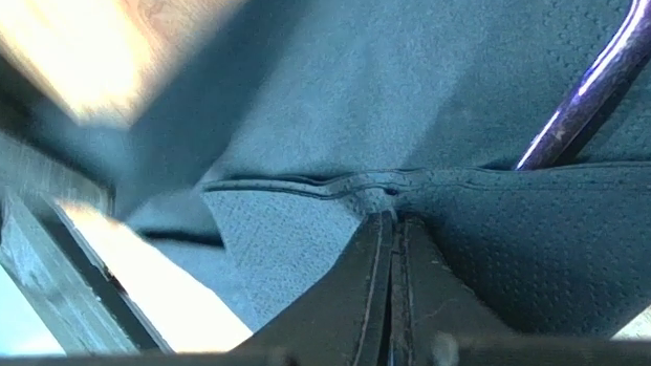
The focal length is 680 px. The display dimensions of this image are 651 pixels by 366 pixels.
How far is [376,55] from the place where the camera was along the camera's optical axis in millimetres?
133

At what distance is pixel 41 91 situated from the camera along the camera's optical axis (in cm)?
15.7

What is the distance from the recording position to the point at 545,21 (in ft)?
0.342

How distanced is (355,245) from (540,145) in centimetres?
3.8

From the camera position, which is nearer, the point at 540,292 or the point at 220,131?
the point at 540,292

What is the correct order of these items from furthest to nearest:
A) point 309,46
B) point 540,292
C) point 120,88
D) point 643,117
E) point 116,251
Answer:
point 116,251
point 120,88
point 309,46
point 540,292
point 643,117

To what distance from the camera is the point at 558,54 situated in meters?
0.105

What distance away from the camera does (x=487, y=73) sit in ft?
0.382

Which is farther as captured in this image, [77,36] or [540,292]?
[77,36]

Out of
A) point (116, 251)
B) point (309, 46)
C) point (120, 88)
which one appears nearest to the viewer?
point (309, 46)

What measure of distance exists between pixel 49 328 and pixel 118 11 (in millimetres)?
317

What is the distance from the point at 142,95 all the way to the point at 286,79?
8.2 centimetres

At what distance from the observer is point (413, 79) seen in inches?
5.07

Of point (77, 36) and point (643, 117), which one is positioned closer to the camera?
point (643, 117)

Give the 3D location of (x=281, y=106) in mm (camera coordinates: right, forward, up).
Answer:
(-10, 163, 18)

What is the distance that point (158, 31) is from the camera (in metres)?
0.196

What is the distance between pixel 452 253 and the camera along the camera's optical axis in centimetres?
13.6

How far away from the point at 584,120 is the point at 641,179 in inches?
0.51

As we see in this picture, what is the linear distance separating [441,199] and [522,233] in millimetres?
18

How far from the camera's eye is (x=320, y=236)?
169mm

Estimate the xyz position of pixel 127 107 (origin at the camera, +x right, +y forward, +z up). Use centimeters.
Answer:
(-6.6, 23.5, 2.6)

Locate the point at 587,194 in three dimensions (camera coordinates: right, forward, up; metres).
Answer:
(0.044, 0.109, -0.002)
